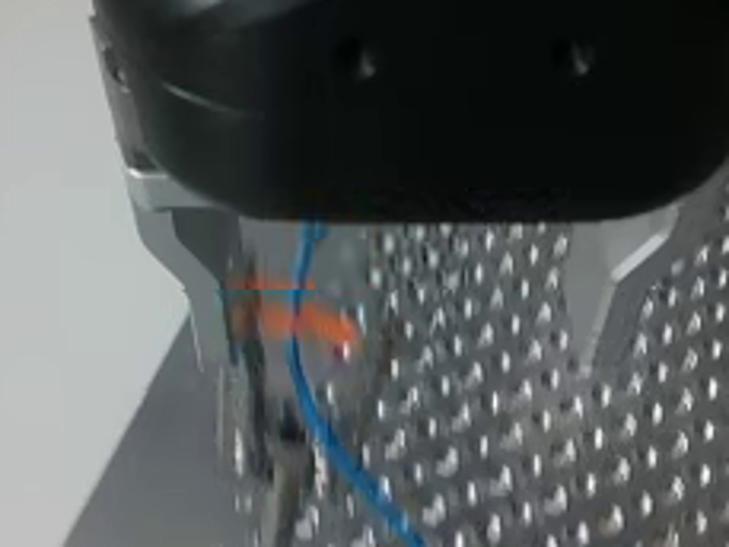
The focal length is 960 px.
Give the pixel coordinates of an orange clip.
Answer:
[335,329]

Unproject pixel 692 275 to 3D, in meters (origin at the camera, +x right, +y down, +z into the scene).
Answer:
(0.142, 0.001, 0.423)

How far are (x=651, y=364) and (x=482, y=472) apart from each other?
90mm

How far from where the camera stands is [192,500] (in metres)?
0.328

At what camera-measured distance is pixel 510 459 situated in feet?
1.159

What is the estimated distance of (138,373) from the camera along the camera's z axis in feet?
1.194

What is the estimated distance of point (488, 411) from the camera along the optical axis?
0.365 m

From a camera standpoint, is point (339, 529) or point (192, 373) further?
point (192, 373)

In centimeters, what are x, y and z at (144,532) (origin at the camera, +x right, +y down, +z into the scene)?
(-7.3, 8.6, 31.8)

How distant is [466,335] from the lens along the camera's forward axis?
0.385 meters

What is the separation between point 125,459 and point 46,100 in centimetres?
21.4

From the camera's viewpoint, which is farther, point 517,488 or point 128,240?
point 128,240

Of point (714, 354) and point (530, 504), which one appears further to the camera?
point (714, 354)

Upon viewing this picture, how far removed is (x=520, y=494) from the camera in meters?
0.345

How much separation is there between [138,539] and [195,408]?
2.07 inches

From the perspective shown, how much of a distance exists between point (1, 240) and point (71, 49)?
13.9 cm

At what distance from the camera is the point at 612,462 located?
1.179 feet

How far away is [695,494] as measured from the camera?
1.165 ft
